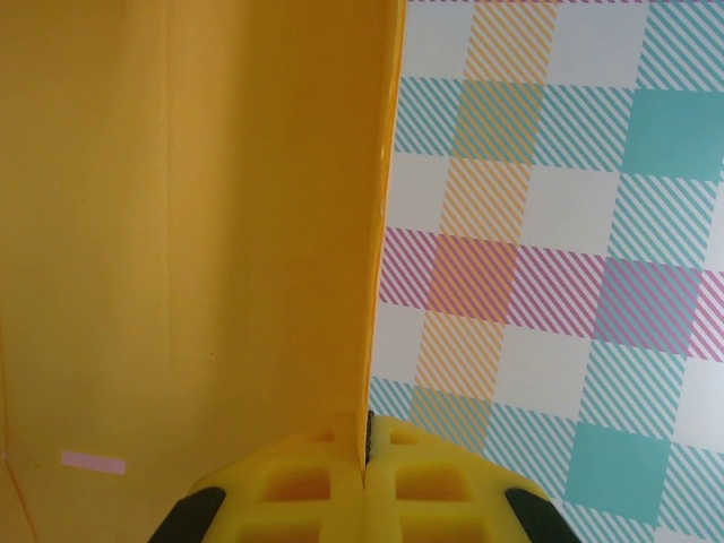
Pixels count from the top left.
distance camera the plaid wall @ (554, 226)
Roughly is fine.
~0.47 m
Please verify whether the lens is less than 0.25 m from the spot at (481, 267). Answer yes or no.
no
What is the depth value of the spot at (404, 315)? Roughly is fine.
~0.51 m
